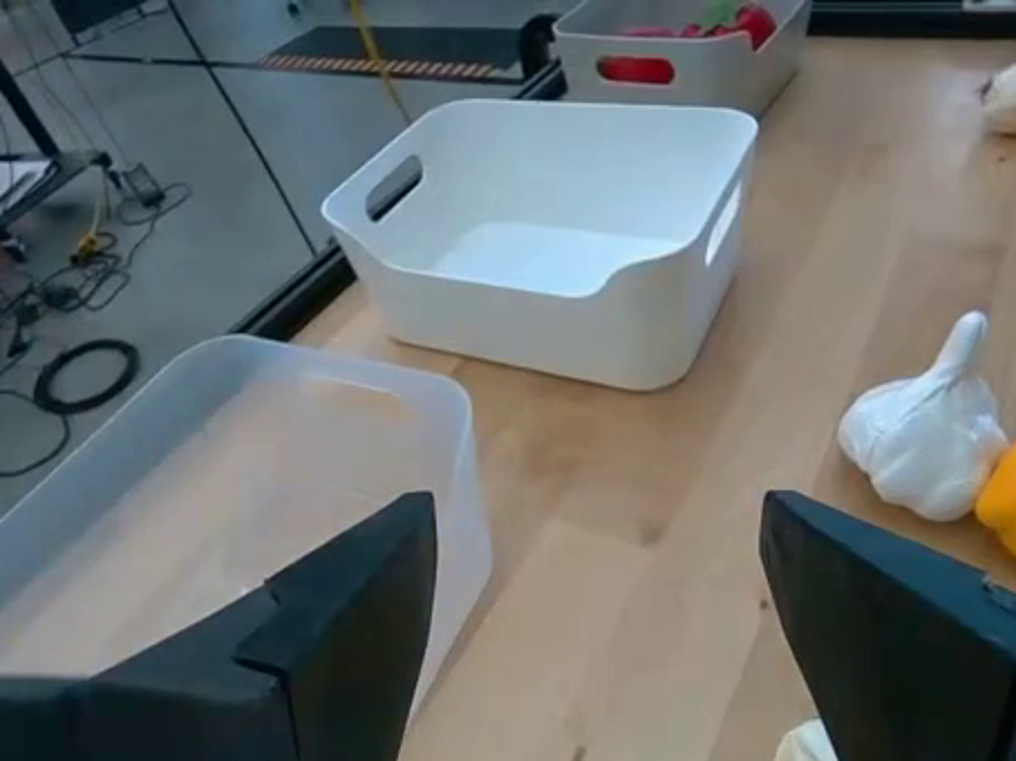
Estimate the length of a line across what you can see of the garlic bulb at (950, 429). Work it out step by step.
Real size ≈ 4.3 cm
Edge pixels: (911, 379), (988, 478)
Size in pixels = √((988 − 911)² + (478 − 379)²) = 125 px
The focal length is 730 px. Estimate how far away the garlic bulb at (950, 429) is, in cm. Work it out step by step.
Depth = focal length × real size ÷ size in pixels = 730 × 4.3 ÷ 125 = 25.1 cm
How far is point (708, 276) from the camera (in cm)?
33.3
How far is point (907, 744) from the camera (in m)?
0.073
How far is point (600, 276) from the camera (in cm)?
41.9
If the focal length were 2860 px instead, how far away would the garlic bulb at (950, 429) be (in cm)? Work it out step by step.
Depth = focal length × real size ÷ size in pixels = 2860 × 4.3 ÷ 125 = 98.4 cm
